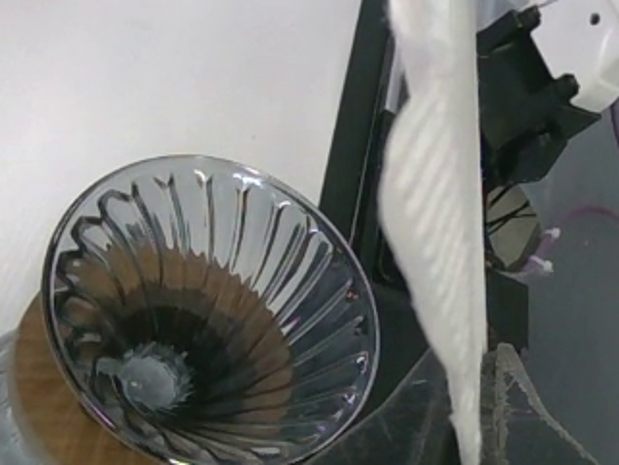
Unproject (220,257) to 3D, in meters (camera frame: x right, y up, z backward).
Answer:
(-0.031, -0.010, -0.330)

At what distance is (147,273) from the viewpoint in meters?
0.32

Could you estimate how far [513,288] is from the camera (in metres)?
0.58

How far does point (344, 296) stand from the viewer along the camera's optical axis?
312 millimetres

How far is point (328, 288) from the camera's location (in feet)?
1.04

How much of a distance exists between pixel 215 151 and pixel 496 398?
0.42 m

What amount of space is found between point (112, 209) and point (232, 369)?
8.5cm

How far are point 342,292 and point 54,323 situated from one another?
0.329 ft

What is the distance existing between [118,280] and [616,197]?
1.699 feet

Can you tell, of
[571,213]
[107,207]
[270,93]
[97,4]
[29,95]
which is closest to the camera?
[107,207]

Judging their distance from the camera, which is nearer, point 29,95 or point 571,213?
point 29,95

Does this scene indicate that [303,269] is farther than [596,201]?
No

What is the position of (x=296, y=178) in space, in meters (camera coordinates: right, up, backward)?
(-0.006, 0.033, -0.541)

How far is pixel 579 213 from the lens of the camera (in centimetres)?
67.0

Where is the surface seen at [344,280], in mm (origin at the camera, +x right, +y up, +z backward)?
(14, -18, -312)

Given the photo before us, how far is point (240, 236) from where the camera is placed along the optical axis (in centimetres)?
32.4

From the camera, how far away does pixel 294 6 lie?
2.010 feet

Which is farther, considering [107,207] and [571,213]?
[571,213]

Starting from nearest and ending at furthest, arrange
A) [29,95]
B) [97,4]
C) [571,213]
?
[29,95], [97,4], [571,213]

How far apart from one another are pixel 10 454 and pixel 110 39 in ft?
0.92

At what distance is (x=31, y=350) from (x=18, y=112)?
0.661 ft

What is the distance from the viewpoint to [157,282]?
0.33 meters

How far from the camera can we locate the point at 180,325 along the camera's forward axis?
1.107 ft
